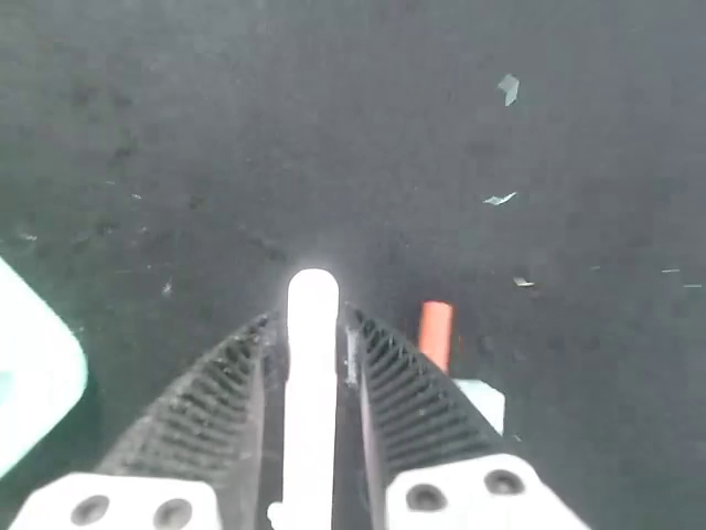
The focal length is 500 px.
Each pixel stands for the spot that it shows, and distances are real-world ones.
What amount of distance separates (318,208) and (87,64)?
3.34 inches

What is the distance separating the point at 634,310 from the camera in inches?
7.25

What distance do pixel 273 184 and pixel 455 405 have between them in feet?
0.324

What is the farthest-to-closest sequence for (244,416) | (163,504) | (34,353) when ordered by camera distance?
(34,353), (244,416), (163,504)

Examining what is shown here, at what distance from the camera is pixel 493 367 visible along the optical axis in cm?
17.7

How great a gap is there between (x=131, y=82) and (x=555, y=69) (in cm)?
14.4

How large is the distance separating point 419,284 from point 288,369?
0.063m

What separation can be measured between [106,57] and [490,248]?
14.1cm

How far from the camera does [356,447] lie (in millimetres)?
167

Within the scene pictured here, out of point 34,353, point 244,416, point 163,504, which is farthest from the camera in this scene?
point 34,353

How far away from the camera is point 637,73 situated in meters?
0.184

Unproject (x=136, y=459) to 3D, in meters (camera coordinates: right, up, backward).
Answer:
(-0.035, -0.033, -0.083)

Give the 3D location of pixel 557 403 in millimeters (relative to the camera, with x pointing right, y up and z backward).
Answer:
(75, -52, -180)

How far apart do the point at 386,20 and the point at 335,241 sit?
7.7cm

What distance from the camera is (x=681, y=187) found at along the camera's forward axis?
0.186m

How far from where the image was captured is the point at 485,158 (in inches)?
6.96

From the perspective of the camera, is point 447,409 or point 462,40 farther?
point 462,40

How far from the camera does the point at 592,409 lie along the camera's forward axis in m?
0.182

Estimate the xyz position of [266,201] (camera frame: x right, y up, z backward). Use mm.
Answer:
(-27, 19, -166)

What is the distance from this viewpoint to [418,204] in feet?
0.569

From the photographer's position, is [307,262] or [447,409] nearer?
[447,409]

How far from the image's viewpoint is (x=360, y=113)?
0.559ft

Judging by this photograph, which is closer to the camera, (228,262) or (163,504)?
(163,504)
